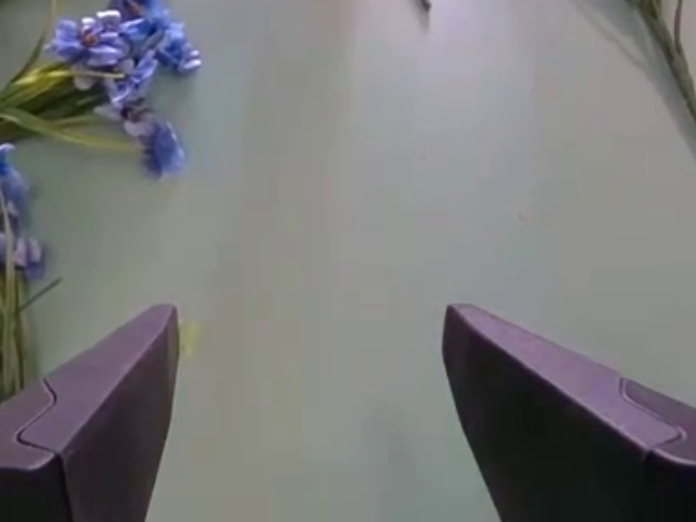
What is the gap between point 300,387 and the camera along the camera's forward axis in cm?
27.8

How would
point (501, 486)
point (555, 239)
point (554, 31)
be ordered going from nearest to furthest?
point (501, 486) → point (555, 239) → point (554, 31)

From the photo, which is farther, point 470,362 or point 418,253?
point 418,253

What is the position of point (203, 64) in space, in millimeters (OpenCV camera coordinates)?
(-92, -126, 359)

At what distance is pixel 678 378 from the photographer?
0.268m

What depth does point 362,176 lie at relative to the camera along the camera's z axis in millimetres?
318

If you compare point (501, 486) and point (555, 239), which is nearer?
point (501, 486)

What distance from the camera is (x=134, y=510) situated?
3.14 inches

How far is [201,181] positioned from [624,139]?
22.3cm

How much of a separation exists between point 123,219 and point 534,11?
0.267 metres

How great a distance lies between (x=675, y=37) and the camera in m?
0.328

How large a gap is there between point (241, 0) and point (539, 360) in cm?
36.1

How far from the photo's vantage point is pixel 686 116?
0.314m

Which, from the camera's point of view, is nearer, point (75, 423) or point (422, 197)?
point (75, 423)

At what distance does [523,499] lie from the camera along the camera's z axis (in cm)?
8.5

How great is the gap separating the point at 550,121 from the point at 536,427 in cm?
26.9

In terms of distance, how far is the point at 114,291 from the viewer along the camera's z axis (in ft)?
0.998

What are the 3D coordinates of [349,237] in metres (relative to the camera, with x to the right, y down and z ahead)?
(0.000, -0.012, 0.305)

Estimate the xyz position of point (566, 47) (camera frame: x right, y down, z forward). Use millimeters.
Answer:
(120, -119, 337)

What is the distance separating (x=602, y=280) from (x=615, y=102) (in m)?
0.101

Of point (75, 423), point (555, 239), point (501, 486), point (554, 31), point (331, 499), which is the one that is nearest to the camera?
point (75, 423)

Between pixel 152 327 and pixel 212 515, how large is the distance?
0.661ft

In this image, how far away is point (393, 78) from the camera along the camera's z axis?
340 mm
